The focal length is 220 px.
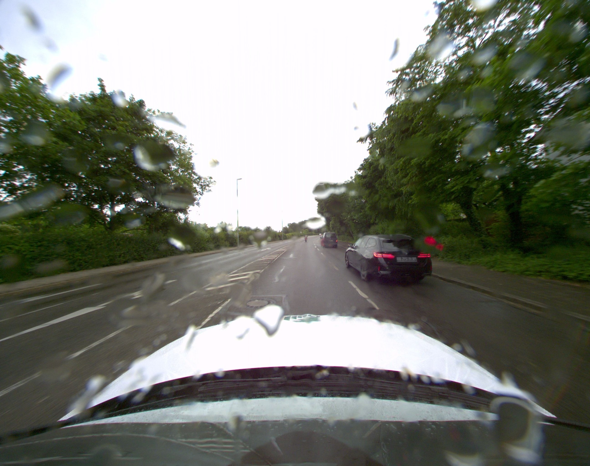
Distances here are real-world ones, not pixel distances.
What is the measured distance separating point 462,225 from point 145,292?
16.5 meters

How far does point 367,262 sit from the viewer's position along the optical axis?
6709 millimetres

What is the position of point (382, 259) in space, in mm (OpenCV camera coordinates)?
(2310, 754, 6119)

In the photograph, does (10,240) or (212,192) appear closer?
(10,240)

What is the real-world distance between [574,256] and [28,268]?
1899 cm

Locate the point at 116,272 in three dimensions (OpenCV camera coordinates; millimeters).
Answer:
(-9291, 2044, 11247)

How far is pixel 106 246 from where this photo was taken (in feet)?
42.6

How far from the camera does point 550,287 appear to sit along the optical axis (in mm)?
5535

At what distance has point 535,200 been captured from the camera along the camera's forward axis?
5927 millimetres

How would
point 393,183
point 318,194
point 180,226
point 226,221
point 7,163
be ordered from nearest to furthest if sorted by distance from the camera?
point 7,163 → point 393,183 → point 180,226 → point 318,194 → point 226,221

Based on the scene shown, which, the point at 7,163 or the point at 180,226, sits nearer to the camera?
the point at 7,163

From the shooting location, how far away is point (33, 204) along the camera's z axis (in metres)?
11.9

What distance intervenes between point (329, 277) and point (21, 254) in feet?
41.5

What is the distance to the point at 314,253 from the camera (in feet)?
60.9

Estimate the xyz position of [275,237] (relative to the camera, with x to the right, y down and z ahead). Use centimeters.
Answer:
(-692, 178, 6379)

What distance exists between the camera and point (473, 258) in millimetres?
9028

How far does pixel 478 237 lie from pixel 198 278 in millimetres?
14113

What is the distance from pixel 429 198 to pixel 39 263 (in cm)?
1745

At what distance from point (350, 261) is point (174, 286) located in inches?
267

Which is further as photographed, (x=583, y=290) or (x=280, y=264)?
(x=280, y=264)

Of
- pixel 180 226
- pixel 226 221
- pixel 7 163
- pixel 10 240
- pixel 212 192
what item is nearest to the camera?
pixel 10 240

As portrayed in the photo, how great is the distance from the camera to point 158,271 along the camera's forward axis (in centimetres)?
1110

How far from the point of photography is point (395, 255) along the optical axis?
6016mm
